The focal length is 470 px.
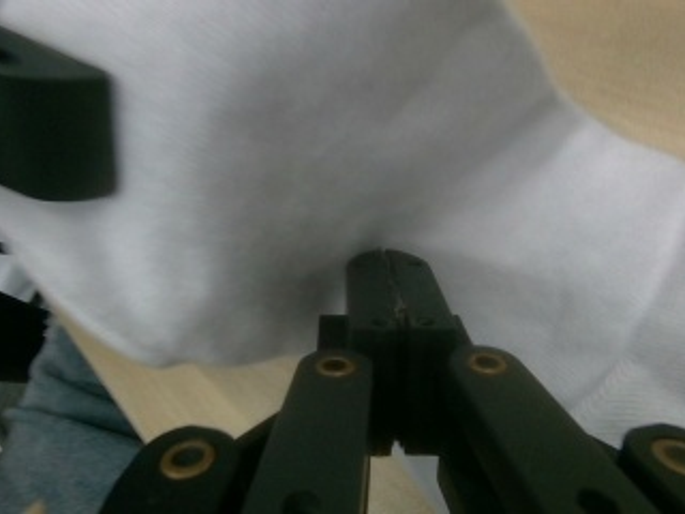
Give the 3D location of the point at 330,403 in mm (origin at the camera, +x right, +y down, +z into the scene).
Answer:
(-2, 19, 60)

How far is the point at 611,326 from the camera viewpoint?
3.91 inches

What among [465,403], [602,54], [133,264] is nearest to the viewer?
[465,403]

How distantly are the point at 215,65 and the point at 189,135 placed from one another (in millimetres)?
12

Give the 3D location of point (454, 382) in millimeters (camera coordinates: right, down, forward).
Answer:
(16, 18, 65)

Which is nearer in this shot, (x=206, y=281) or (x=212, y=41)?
(x=212, y=41)

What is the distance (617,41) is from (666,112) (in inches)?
0.85

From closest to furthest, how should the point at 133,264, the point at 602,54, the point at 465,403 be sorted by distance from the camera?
1. the point at 465,403
2. the point at 133,264
3. the point at 602,54

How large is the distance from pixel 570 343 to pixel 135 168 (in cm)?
9.5

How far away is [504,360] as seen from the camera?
6.8cm

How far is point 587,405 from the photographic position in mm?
101

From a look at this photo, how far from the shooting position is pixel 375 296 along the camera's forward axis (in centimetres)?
8.4

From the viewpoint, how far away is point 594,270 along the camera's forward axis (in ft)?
0.334

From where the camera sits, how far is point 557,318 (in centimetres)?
10.5

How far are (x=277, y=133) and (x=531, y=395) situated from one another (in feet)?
0.188

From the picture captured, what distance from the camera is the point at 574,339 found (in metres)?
0.103

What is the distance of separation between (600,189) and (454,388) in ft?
0.224

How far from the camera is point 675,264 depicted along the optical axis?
0.097 m

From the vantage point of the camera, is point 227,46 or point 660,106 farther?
point 660,106

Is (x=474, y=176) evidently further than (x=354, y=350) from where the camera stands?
Yes

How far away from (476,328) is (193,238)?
6.8cm

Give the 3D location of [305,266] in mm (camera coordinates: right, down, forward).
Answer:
(-9, 2, 109)

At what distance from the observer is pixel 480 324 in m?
0.112
